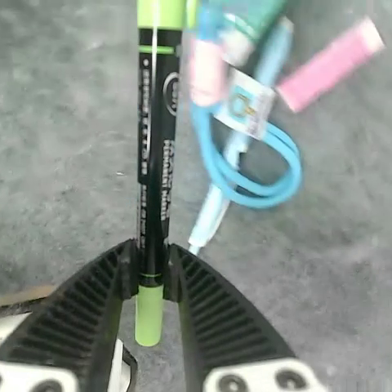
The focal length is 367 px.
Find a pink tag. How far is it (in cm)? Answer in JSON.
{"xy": [329, 65], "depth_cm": 19.5}
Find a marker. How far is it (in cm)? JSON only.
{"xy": [154, 147], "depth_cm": 10.9}
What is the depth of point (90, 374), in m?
0.079
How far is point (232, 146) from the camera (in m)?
0.213
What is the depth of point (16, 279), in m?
0.222
